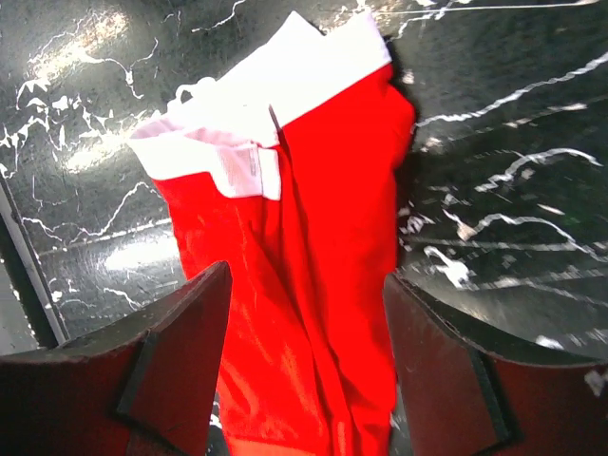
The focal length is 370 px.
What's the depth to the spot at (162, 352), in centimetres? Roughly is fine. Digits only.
8

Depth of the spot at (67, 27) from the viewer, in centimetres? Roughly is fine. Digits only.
21

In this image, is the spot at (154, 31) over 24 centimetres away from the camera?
no

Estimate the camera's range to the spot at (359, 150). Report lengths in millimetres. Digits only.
141

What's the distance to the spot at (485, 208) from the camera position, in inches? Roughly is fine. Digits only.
6

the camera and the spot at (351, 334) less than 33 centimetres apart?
yes

